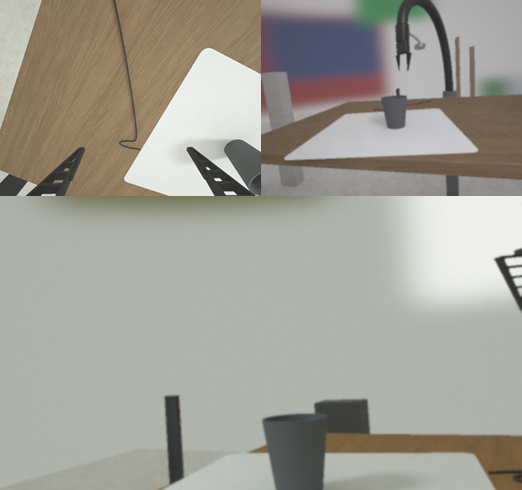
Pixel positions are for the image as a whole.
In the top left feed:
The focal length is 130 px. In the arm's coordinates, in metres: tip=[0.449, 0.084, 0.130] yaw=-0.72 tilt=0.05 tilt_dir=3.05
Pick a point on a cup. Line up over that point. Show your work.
Cup: at (245, 163)
Spot straight below the gripper: (134, 91)
Gap right in the picture ~ 0.240 m
Gap up in the picture ~ -0.131 m
Picture right, in the arm's axes = (cos(yaw), sin(yaw)) = (cos(-0.72), sin(-0.72)) = (0.752, -0.659)
Picture up, in the arm's axes = (-sin(yaw), cos(yaw)) = (0.659, 0.752)
Move = gap right * picture right + gap up * picture up = 0.240 * (0.752, -0.659) + (-0.131) * (0.659, 0.752) = (0.094, -0.257) m
Goal = tip + move = (0.449, 0.084) + (0.094, -0.257) = (0.543, -0.173) m
Distance to move = sqrt(0.094**2 + (-0.257)**2) = 0.274 m
Lined up already (within 0.02 m)? 0.274 >= 0.02, so no
